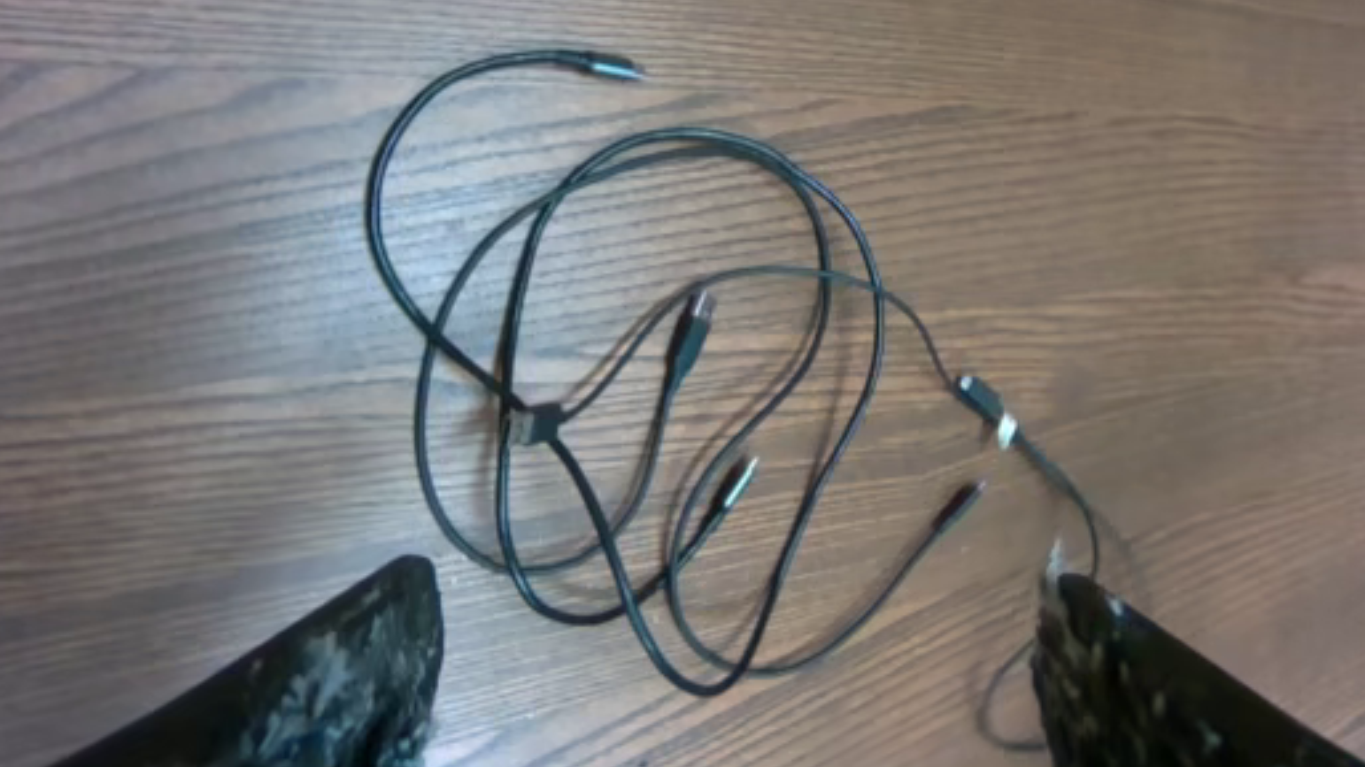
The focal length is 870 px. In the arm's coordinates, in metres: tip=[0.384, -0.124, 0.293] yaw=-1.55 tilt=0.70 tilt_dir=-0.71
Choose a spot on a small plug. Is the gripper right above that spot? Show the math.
Small plug: pixel (970, 489)
Spot straight below the gripper: (391, 411)
Error right in the picture ≈ 0.317 m
Error up in the picture ≈ -0.054 m
Picture right, in the arm's axes = (cos(yaw), sin(yaw)) = (cos(-1.55), sin(-1.55)) = (0.021, -1.000)
Picture up, in the arm's axes = (-sin(yaw), cos(yaw)) = (1.000, 0.021)
Move = error right · picture right + error up · picture up = 0.317 · (0.021, -1.000) + (-0.054) · (1.000, 0.021) = (-0.047, -0.318) m
Target = tip + move = (0.384, -0.124) + (-0.047, -0.318) = (0.337, -0.442) m
Length of the move = √((-0.047)² + (-0.318)²) = 0.321 m
Lined up (within 0.02 m)? 0.321 ≥ 0.02, so no
